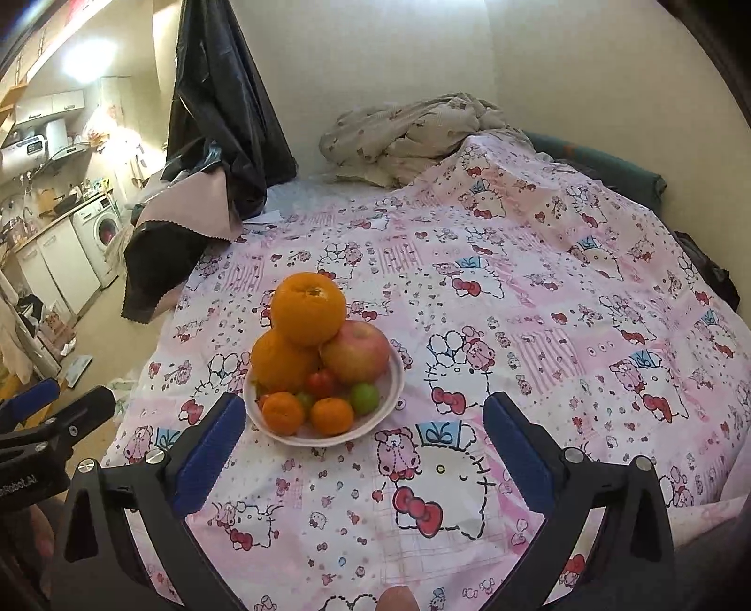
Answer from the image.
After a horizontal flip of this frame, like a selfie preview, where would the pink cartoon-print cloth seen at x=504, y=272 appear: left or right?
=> left
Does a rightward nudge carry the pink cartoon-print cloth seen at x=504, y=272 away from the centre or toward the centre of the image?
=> away from the centre
